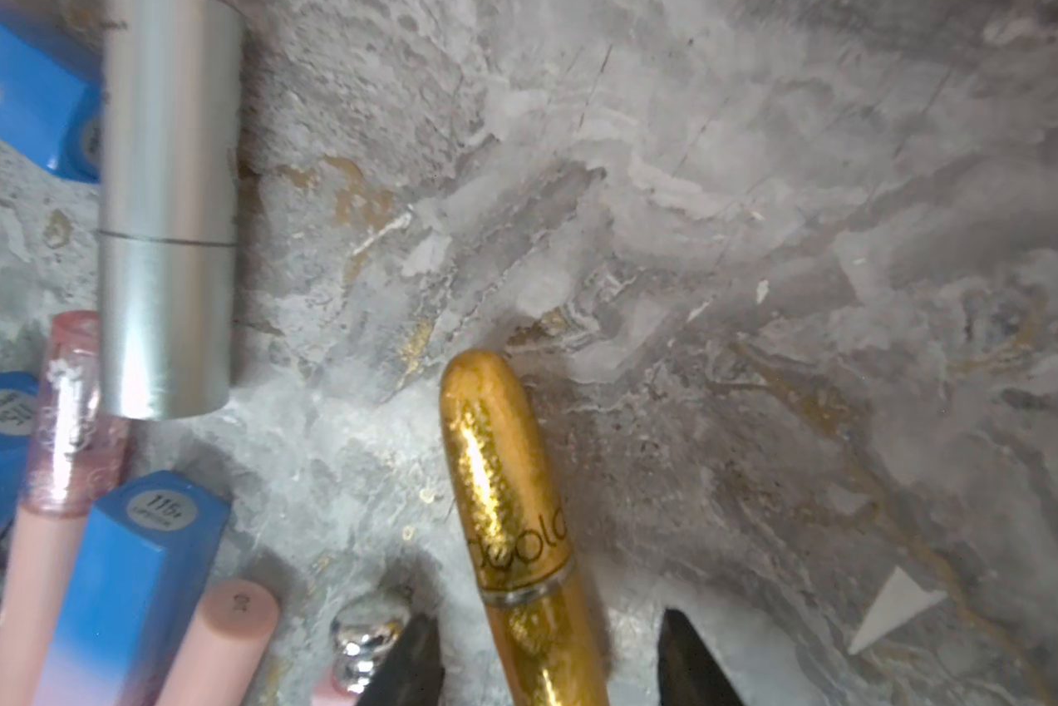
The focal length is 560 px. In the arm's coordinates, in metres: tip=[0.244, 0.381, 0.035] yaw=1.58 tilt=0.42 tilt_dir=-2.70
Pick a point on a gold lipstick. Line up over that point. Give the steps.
Gold lipstick: at (519, 552)
Going straight down, the gripper lands at: (562, 635)
Error right in the image ~ -0.008 m
Error up in the image ~ 0.014 m
Image right, in the arm's axes = (cos(yaw), sin(yaw)) = (cos(1.58), sin(1.58)) = (-0.009, 1.000)
Image up, in the arm's axes = (-sin(yaw), cos(yaw)) = (-1.000, -0.009)
Move = error right * image right + error up * image up = -0.008 * (-0.009, 1.000) + 0.014 * (-1.000, -0.009) = (-0.014, -0.008) m
New position = tip + move = (0.244, 0.381) + (-0.014, -0.008) = (0.230, 0.373) m
Length of the move = sqrt((-0.014)**2 + (-0.008)**2) = 0.016 m
Lined up before the move (within 0.02 m)? 0.016 < 0.02, so yes
